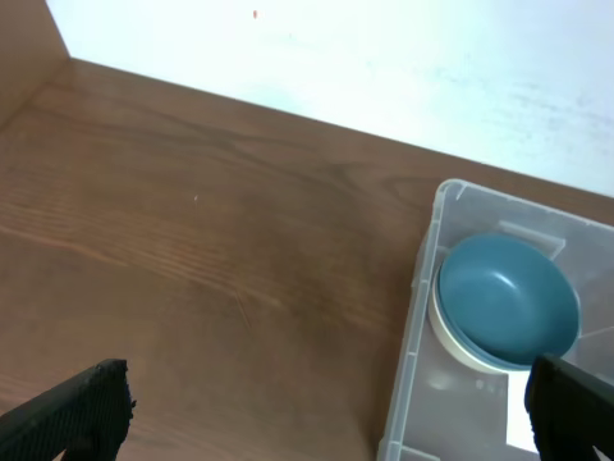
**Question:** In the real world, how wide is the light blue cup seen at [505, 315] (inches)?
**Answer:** 6.6

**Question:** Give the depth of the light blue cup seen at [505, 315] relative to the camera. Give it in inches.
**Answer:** 20.9

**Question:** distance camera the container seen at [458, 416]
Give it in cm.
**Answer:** 49.4

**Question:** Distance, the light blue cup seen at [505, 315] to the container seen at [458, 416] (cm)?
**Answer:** 13.9

